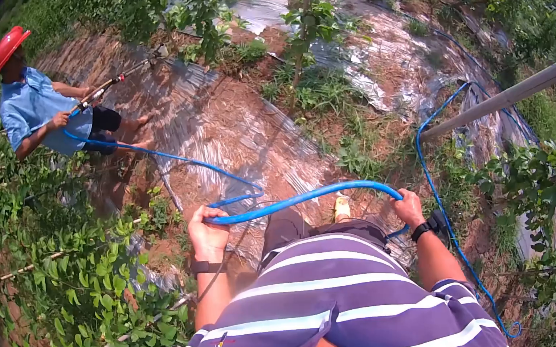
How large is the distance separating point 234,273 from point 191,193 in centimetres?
60.1

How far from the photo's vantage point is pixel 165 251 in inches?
55.59

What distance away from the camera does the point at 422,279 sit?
37.9cm

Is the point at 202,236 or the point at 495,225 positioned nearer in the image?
the point at 202,236

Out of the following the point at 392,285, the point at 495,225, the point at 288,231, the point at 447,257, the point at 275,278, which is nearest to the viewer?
the point at 392,285

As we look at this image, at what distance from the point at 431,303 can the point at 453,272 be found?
0.774ft

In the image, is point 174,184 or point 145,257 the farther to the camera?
point 174,184

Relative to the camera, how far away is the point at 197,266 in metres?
0.43

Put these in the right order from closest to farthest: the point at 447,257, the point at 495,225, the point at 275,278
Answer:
the point at 275,278, the point at 447,257, the point at 495,225

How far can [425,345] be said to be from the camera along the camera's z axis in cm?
12.8

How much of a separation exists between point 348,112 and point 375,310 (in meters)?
1.38

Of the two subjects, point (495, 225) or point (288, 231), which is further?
point (495, 225)

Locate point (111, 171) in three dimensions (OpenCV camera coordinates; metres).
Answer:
(-1.487, -0.024, 1.583)

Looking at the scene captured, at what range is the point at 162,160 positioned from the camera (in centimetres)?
149.3

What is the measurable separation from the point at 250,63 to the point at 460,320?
5.833 ft

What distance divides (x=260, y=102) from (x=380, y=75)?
0.95 meters

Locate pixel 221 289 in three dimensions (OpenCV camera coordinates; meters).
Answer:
(-0.128, 0.249, 0.428)

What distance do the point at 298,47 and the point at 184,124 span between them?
40.57 inches

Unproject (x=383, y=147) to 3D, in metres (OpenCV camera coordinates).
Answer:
(0.692, -0.177, 1.360)

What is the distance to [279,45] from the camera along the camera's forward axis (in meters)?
1.57

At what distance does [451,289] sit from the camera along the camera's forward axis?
0.782 ft

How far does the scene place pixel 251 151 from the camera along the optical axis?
1478 millimetres

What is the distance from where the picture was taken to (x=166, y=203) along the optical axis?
1.44m
